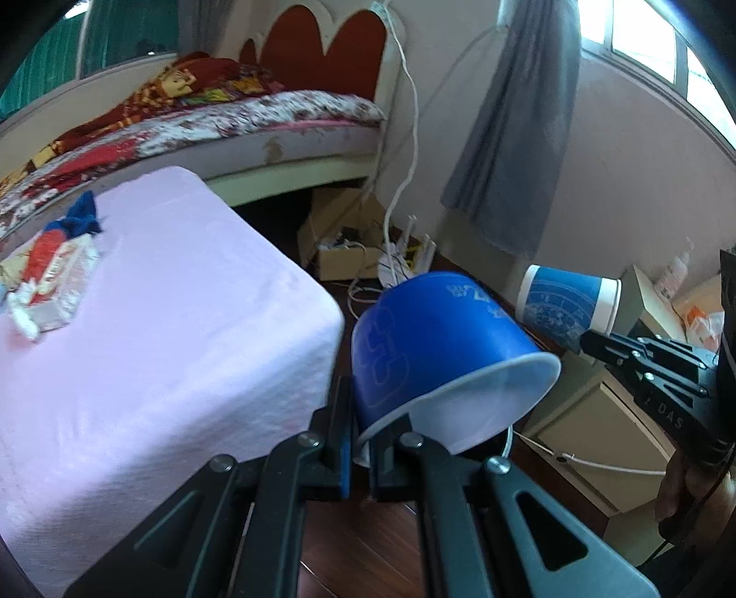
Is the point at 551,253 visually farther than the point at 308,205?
No

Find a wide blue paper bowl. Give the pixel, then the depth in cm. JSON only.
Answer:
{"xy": [427, 340], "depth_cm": 8.6}

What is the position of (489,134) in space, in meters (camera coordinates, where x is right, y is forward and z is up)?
(0.318, 0.541, 0.446)

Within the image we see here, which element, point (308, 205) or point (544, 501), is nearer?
point (544, 501)

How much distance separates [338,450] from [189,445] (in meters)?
0.138

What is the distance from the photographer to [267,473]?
6.2 cm

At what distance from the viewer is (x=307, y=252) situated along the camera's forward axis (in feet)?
2.947

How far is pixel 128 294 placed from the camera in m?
0.190

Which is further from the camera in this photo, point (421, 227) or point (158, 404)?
point (421, 227)

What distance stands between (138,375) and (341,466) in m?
0.163

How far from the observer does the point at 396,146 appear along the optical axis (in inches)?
35.53

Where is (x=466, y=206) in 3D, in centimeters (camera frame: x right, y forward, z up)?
(29.3, 70.1, 29.7)

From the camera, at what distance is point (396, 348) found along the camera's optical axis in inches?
3.61

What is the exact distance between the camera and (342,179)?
3.000 ft

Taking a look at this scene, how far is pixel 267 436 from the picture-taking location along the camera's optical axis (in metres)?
0.216

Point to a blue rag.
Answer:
[82,219]

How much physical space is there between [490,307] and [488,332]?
0.016 m

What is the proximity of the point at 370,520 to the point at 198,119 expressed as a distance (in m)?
0.975

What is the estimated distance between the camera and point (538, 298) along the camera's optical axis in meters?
0.189
